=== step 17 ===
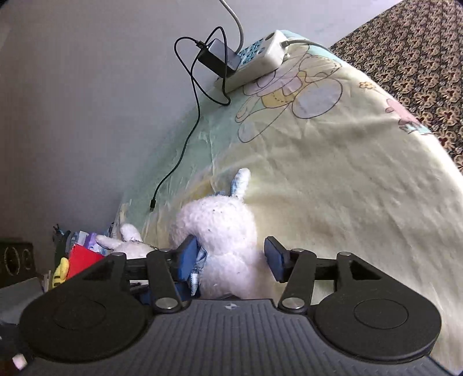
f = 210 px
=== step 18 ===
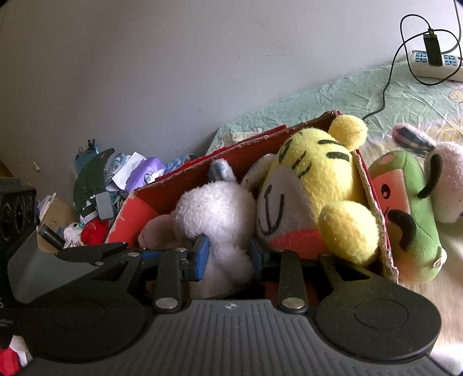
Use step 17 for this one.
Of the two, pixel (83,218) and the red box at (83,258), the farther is pixel (83,218).
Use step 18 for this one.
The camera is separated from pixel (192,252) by 102 mm.
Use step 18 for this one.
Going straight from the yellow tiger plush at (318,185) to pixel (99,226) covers 676 mm.
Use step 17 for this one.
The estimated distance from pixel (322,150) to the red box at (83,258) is 359 mm.
